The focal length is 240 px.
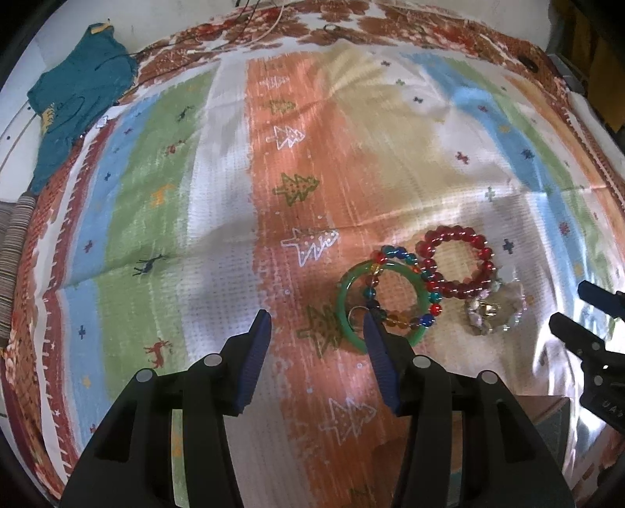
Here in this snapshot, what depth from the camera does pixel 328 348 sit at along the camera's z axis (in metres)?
0.160

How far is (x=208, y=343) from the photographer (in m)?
0.156

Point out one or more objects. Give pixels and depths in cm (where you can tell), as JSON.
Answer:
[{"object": "green bangle", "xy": [346, 309]}, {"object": "multicoloured bead bracelet", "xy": [406, 258]}, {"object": "red bead bracelet", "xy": [453, 266]}, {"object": "teal garment", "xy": [78, 98]}, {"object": "gold charm", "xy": [494, 313], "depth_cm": 16.2}]

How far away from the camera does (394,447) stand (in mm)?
131

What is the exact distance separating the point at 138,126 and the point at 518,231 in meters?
0.557

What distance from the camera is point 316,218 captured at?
0.650 ft

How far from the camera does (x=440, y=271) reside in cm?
17.9

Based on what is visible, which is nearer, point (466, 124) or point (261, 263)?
point (261, 263)

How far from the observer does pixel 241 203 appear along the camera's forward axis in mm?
207

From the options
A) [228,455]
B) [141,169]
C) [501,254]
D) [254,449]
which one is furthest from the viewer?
[141,169]

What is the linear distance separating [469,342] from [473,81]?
1.635 ft

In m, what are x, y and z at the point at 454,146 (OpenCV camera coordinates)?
(0.160, -0.129, 0.225)

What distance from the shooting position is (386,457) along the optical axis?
0.414 ft

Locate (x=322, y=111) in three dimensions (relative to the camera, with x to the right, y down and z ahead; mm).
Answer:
(7, -177, 252)

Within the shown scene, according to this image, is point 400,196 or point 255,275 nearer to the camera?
point 255,275

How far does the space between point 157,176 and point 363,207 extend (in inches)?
9.15

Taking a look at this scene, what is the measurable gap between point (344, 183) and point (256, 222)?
0.086 meters

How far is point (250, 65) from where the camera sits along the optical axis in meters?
0.313
